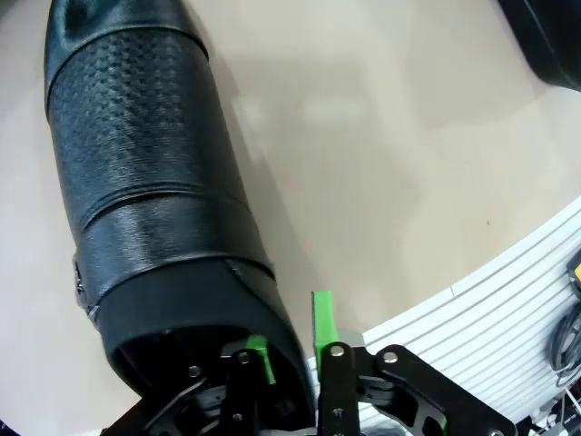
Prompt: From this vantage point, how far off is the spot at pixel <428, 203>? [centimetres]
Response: I'd say 18.4 centimetres.

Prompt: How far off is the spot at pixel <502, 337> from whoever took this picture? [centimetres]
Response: Looks like 41.2 centimetres.

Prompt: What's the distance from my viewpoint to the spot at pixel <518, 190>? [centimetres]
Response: Estimated at 18.5 centimetres.

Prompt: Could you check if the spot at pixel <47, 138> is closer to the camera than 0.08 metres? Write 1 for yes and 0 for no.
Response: 0

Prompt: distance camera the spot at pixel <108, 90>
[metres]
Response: I'd say 0.105 metres.

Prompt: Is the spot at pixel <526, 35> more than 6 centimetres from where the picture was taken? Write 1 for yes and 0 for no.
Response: 1

